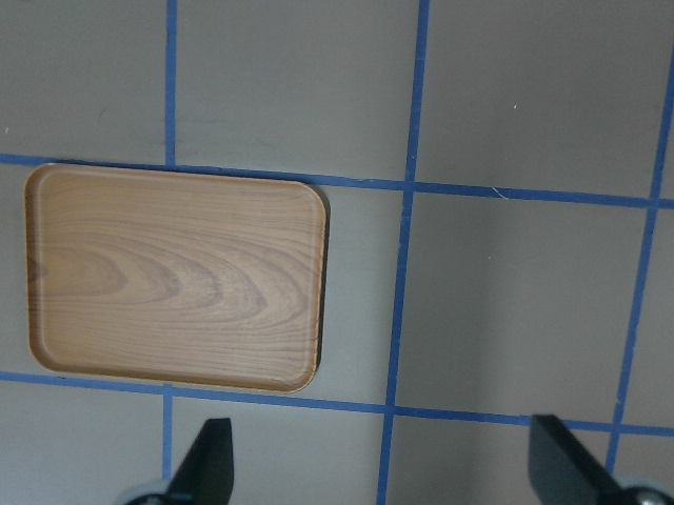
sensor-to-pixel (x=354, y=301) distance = 51.6 cm
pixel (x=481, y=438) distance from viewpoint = 52.7 cm
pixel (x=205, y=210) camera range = 51.5 cm
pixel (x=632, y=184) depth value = 47.5 cm
